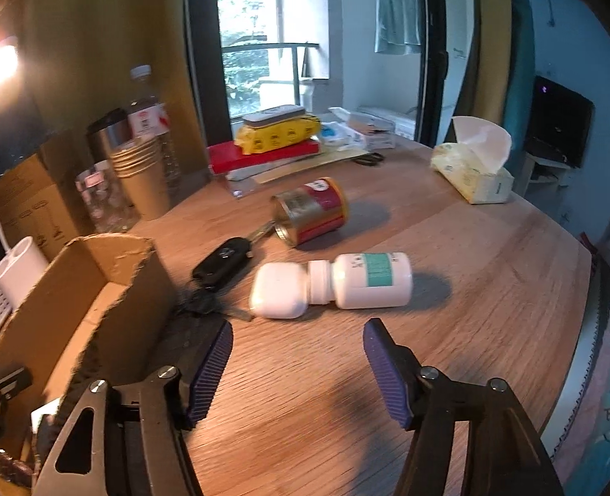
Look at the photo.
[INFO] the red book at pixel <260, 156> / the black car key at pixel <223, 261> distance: 21.8 cm
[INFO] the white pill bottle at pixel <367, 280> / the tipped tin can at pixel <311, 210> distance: 8.9 cm
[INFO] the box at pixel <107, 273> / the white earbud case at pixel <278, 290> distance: 19.5 cm
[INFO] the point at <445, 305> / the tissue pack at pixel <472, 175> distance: 21.2 cm
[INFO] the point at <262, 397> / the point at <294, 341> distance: 4.9 cm
